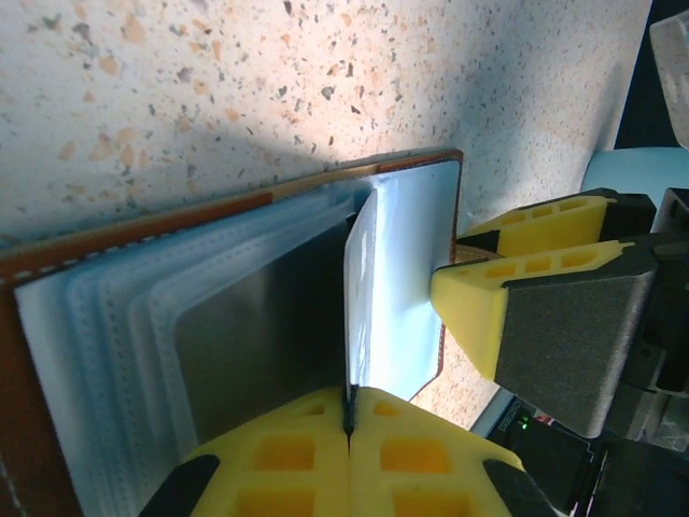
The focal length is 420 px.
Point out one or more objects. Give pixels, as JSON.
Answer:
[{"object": "clear sleeve", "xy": [366, 292]}]

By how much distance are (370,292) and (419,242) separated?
3.3 cm

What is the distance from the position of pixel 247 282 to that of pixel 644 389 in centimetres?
12.1

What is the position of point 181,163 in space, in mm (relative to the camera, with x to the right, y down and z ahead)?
(-31, -18, 78)

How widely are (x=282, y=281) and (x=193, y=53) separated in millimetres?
52

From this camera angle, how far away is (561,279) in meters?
0.120

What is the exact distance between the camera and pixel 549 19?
0.208 meters

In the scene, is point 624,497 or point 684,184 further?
point 684,184

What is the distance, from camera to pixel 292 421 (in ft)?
0.239

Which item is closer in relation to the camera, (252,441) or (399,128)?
(252,441)

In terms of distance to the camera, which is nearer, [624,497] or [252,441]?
[252,441]

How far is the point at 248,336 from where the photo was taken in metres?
0.097

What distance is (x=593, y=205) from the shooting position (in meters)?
0.161

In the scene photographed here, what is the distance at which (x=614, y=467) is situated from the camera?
321 mm

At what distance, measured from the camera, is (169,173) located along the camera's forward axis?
77 millimetres

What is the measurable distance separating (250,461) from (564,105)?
0.949 feet

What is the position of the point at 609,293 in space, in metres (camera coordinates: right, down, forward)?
(0.072, 0.010, 0.113)

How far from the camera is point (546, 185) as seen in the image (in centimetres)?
28.7
